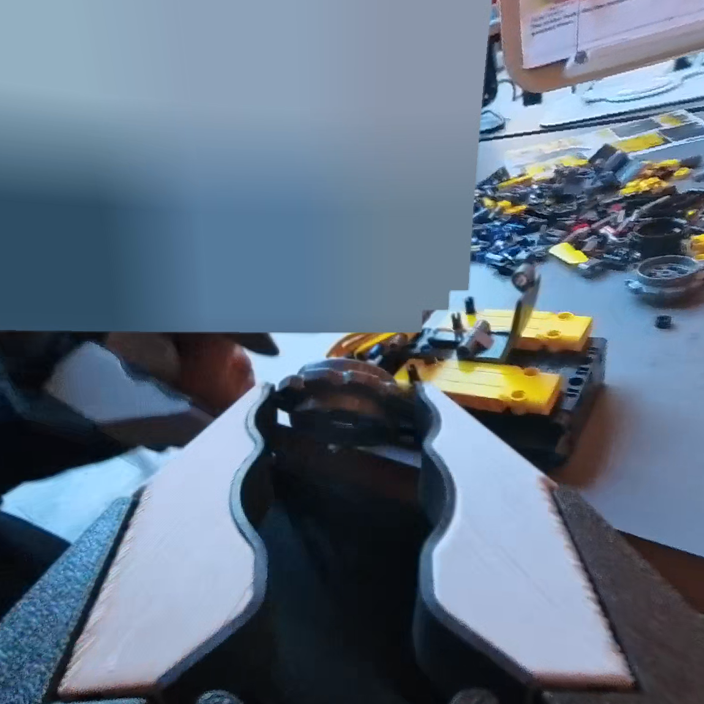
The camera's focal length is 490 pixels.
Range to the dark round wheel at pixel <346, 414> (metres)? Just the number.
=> 0.129
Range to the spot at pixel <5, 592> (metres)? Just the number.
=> 0.210
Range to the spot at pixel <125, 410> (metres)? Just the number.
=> 0.170
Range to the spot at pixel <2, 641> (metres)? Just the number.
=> 0.060
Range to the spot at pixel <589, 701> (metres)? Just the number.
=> 0.054
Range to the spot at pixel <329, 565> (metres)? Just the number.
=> 0.255
